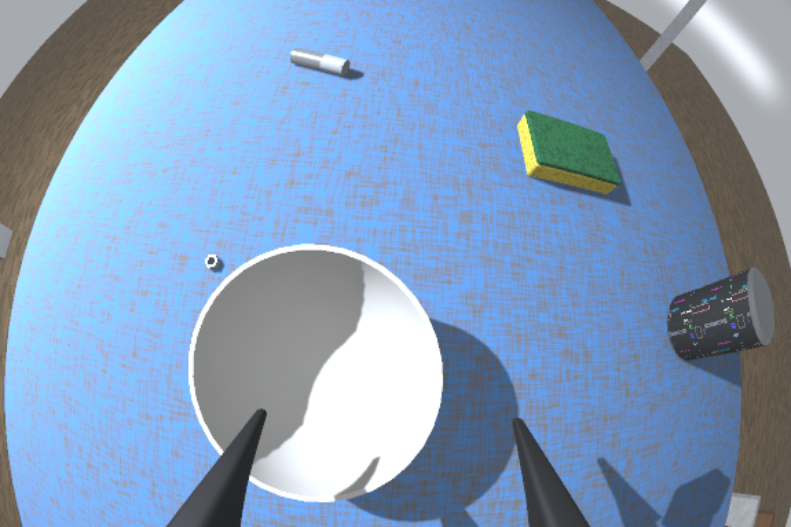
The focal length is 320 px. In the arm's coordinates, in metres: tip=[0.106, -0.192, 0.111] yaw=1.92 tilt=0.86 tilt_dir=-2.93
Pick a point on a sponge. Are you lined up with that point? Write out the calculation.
Sponge: pixel (567, 153)
Going straight down, the gripper lands at: (376, 403)
Gap right in the image ≈ 0.165 m
Gap up in the image ≈ 0.212 m
Image right, in the arm's axes = (cos(yaw), sin(yaw)) = (cos(1.92), sin(1.92)) = (-0.342, 0.940)
Image up, in the arm's axes = (-sin(yaw), cos(yaw)) = (-0.940, -0.342)
Move = gap right × image right + gap up × image up = 0.165 × (-0.342, 0.940) + 0.212 × (-0.940, -0.342) = (-0.256, 0.083) m
New position = tip + move = (0.106, -0.192) + (-0.256, 0.083) = (-0.150, -0.109) m
Distance to move = √((-0.256)² + 0.083²) = 0.269 m
Lined up (within 0.02 m)? 0.269 ≥ 0.02, so no
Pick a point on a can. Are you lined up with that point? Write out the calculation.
Can: pixel (722, 317)
Going straight down, the gripper lands at: (376, 403)
Gap right in the image ≈ 0.291 m
Gap up in the image ≈ 0.046 m
Image right, in the arm's axes = (cos(yaw), sin(yaw)) = (cos(1.92), sin(1.92)) = (-0.342, 0.940)
Image up, in the arm's axes = (-sin(yaw), cos(yaw)) = (-0.940, -0.342)
Move = gap right × image right + gap up × image up = 0.291 × (-0.342, 0.940) + 0.046 × (-0.940, -0.342) = (-0.143, 0.258) m
New position = tip + move = (0.106, -0.192) + (-0.143, 0.258) = (-0.037, 0.066) m
Distance to move = √((-0.143)² + 0.258²) = 0.295 m
Lined up (within 0.02 m)? 0.295 ≥ 0.02, so no
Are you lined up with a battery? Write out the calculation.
Battery: pixel (319, 61)
Going straight down, the gripper lands at: (376, 403)
Gap right in the image ≈ -0.081 m
Gap up in the image ≈ 0.306 m
Image right, in the arm's axes = (cos(yaw), sin(yaw)) = (cos(1.92), sin(1.92)) = (-0.342, 0.940)
Image up, in the arm's axes = (-sin(yaw), cos(yaw)) = (-0.940, -0.342)
Move = gap right × image right + gap up × image up = -0.081 × (-0.342, 0.940) + 0.306 × (-0.940, -0.342) = (-0.260, -0.181) m
New position = tip + move = (0.106, -0.192) + (-0.260, -0.181) = (-0.154, -0.373) m
Distance to move = √((-0.260)² + (-0.181)²) = 0.317 m
Lined up (within 0.02 m)? 0.317 ≥ 0.02, so no
